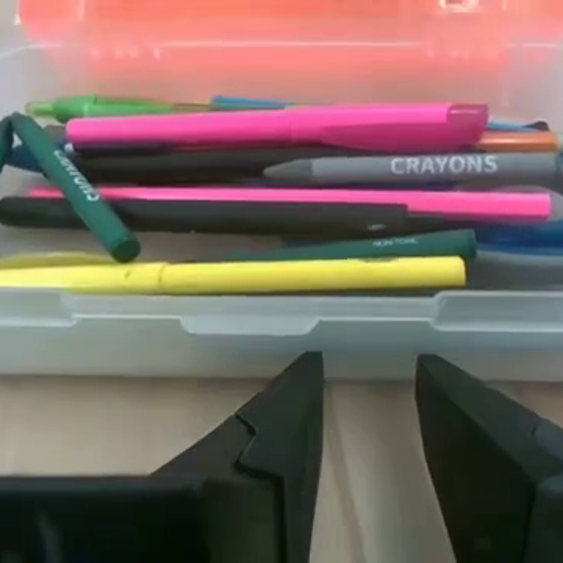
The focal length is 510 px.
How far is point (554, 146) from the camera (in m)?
0.146
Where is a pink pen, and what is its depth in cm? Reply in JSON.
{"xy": [396, 127], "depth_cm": 14.6}
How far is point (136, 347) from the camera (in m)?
0.113
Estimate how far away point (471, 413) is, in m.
0.077
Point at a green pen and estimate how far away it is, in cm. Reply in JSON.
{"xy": [119, 241], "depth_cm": 12.7}
